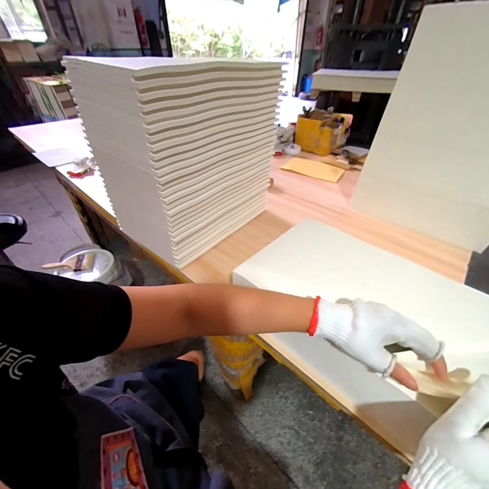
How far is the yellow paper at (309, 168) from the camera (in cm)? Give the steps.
Endpoints: (286, 162), (341, 176)
Real size ≈ 26.0 cm
Apparent size = √((341 − 286)² + (176 − 162)²) = 57 px
Focal length ≈ 240 px
Depth = focal length × real size / apparent size = 240 × 26.0 / 57 = 109.5 cm
